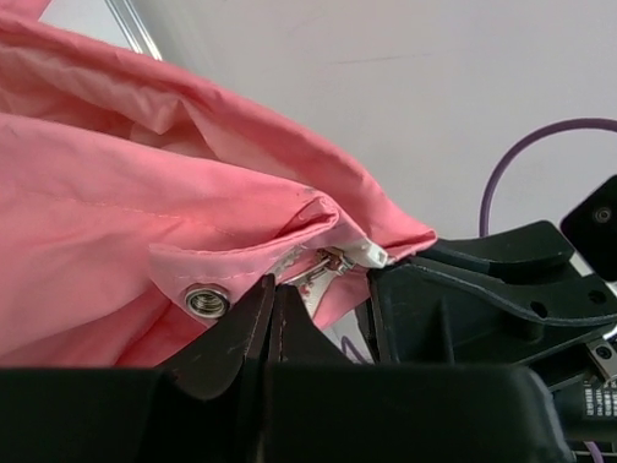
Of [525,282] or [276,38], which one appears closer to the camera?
[525,282]

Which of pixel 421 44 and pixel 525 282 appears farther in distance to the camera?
pixel 421 44

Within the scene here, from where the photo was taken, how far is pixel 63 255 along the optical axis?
172 millimetres

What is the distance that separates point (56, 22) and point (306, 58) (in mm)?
296

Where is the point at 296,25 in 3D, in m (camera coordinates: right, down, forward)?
(-0.015, -0.262, 0.611)

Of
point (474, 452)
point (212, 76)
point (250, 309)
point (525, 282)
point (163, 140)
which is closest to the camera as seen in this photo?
point (474, 452)

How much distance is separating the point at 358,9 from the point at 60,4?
0.332 metres

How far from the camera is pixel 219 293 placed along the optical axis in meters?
0.153

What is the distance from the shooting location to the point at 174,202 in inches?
6.33

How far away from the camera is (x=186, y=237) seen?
6.41 inches

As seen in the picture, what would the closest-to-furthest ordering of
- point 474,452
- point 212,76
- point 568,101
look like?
point 474,452 < point 568,101 < point 212,76

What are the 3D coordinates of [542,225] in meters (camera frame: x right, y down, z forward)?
(0.112, -0.003, 0.233)

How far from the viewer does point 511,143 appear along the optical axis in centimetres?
62.5

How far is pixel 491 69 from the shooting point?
578mm

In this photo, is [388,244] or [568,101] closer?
[388,244]

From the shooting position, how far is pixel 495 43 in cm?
56.0

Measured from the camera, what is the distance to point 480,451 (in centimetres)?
3.1

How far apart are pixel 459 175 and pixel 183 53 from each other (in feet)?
1.390

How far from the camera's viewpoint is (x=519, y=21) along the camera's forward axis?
21.28 inches

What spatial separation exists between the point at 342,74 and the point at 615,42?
0.306m

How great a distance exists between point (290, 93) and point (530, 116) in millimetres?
310

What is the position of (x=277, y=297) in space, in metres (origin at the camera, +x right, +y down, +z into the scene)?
(-0.008, 0.017, 0.128)

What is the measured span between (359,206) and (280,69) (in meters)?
0.540
